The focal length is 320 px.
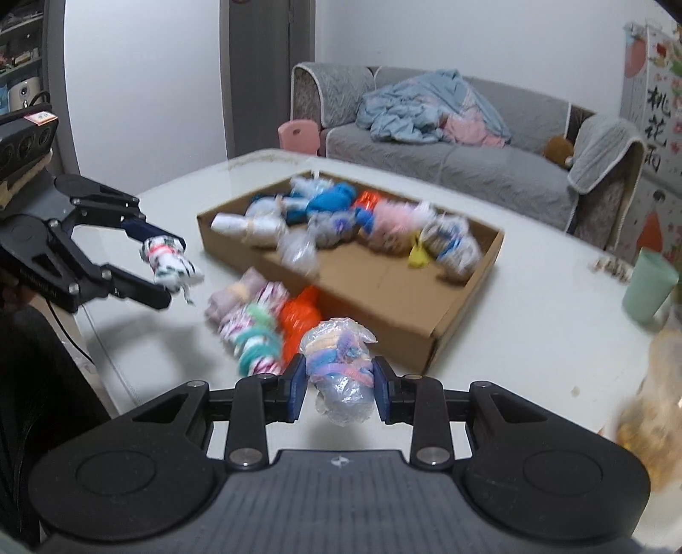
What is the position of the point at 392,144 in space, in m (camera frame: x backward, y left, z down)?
(-1.255, -0.237, -0.644)

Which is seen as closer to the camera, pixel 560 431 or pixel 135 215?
pixel 560 431

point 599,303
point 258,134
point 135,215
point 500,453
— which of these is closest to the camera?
point 500,453

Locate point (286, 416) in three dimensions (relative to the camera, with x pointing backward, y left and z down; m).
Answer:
(-0.100, 0.017, 0.041)

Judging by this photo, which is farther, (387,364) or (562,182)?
(562,182)

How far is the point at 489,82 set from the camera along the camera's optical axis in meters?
1.287

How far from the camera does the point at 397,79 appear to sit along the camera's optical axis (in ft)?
5.014

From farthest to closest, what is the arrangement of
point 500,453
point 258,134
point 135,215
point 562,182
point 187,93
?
1. point 258,134
2. point 187,93
3. point 562,182
4. point 135,215
5. point 500,453

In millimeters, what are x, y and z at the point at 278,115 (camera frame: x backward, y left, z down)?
(-2004, 428, -1280)

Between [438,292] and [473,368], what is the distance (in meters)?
0.097

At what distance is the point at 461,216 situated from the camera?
373 mm

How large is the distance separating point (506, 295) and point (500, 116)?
1.506 meters

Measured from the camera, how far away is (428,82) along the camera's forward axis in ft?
4.420

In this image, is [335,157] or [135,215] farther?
[335,157]

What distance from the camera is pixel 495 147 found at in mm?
1262

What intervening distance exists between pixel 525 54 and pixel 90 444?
1997 millimetres

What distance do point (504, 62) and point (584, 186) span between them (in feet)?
3.169

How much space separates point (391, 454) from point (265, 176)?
0.652 m

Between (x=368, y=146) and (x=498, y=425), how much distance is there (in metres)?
1.400

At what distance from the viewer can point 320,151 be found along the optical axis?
1442mm

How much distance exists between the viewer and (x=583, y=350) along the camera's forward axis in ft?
0.847

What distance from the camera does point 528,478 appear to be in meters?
0.041

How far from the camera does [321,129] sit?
4.648 feet
